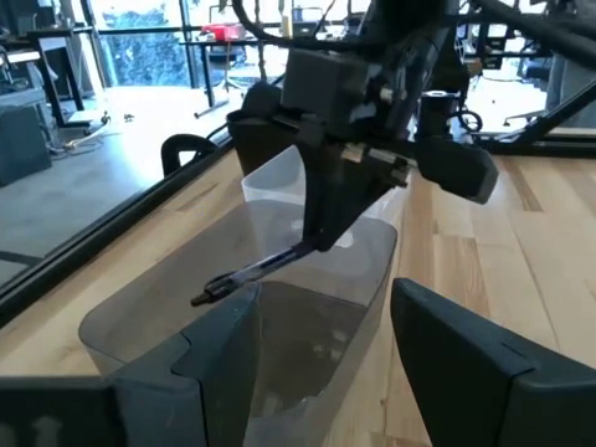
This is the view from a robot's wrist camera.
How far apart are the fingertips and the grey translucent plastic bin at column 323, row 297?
26.0 cm
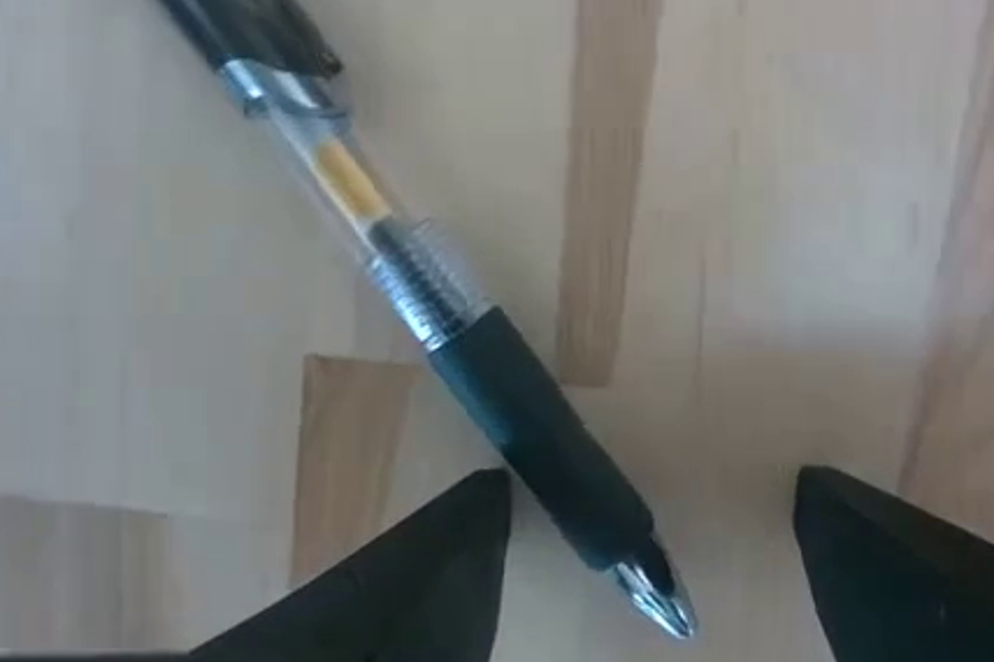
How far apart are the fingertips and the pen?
7.9 cm
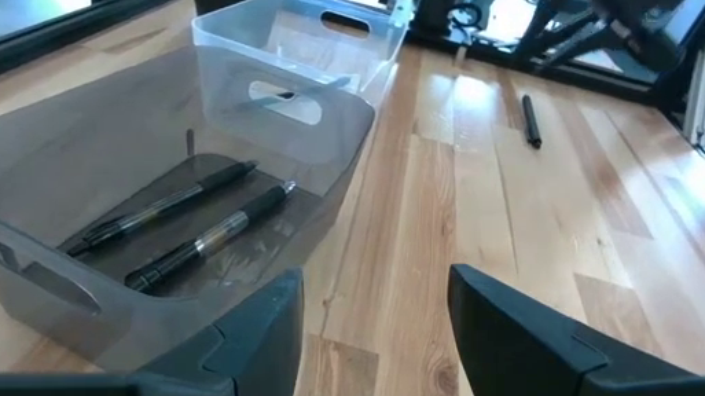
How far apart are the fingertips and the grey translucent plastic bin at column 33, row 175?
20.0 cm
